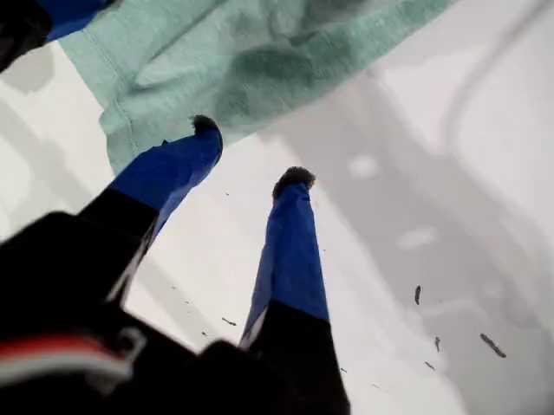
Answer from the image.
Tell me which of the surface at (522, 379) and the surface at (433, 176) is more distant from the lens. Looks like the surface at (522, 379).
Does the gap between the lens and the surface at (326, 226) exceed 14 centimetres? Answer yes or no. Yes
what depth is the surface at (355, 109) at It's about 16.5 centimetres away.
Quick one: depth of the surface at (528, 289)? It's about 16.9 centimetres away.
